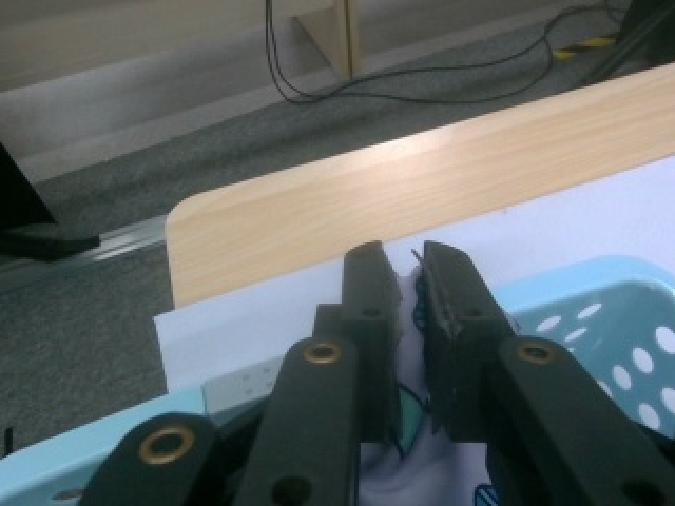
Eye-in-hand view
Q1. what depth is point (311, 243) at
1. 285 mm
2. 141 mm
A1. 1. 285 mm

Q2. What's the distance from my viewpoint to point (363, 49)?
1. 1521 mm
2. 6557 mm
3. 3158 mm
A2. 1. 1521 mm

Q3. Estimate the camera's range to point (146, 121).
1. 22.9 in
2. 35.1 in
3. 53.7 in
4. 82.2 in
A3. 3. 53.7 in

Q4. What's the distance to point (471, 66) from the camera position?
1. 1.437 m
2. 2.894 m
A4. 1. 1.437 m

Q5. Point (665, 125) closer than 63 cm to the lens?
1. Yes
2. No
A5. 1. Yes

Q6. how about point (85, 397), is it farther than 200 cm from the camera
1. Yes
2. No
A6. 2. No

